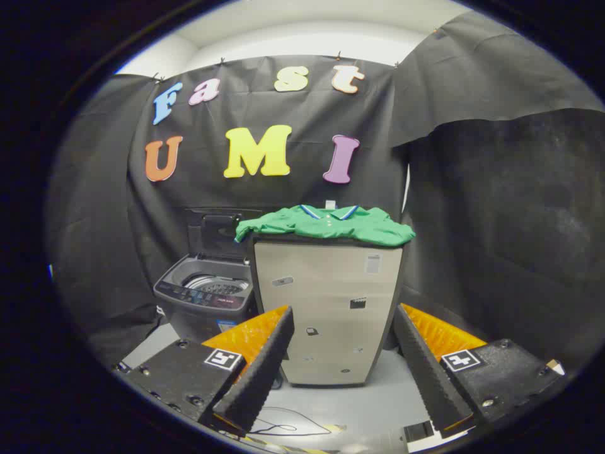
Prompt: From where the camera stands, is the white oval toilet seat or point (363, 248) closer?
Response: I don't see the white oval toilet seat anywhere in the frame.

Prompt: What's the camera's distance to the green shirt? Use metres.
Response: That's 0.488 meters.

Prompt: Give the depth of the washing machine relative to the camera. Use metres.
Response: About 0.541 meters.

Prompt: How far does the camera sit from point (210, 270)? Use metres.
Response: 0.797 meters, roughly.

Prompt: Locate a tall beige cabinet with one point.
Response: (330, 308)

